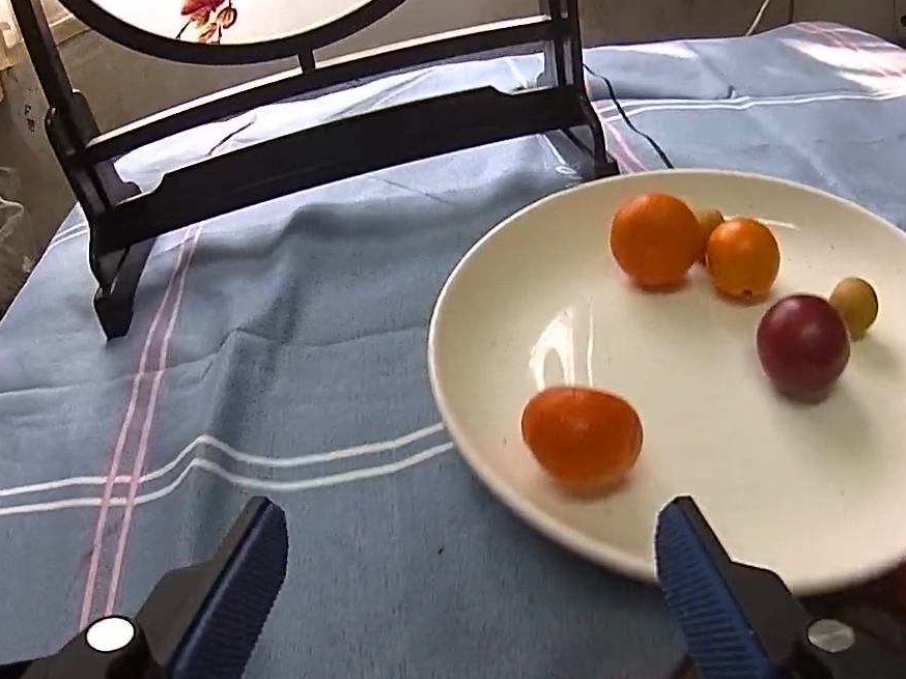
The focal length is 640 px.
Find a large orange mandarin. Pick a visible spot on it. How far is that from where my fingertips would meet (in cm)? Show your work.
Where the fingertips would meet: at (468, 513), depth ≈ 13.1 cm
Large orange mandarin: at (654, 228), depth ≈ 30.1 cm
Ahead = object depth - fingertip depth = 30.1 - 13.1 = 17.0 cm
Right of the fingertips ≈ 9.1 cm
Down from the fingertips ≈ -9.3 cm
Distance = √(ahead² + right² + down²) = √(17.0² + 9.1² + (-9.3)²) = 21.4 cm
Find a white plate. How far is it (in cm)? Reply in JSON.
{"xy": [832, 490], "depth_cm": 20.8}
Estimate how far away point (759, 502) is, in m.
0.212
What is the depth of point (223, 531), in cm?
23.3
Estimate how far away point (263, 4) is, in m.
0.337
